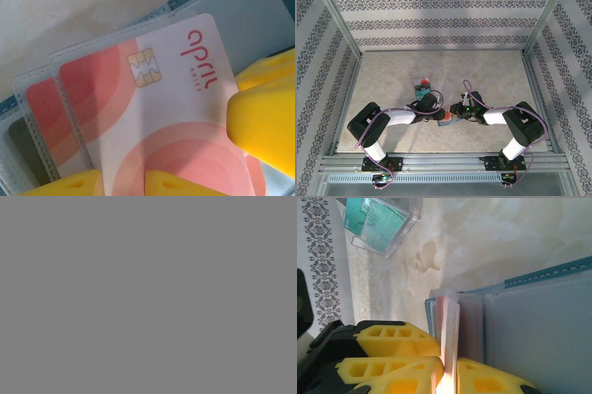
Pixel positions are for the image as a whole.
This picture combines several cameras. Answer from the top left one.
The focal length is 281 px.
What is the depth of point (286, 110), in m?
0.071
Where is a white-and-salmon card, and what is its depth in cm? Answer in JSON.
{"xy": [182, 93], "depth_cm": 9.2}
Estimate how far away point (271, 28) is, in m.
0.137
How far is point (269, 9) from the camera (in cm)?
13.6
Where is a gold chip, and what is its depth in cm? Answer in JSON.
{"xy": [144, 67], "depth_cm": 9.1}
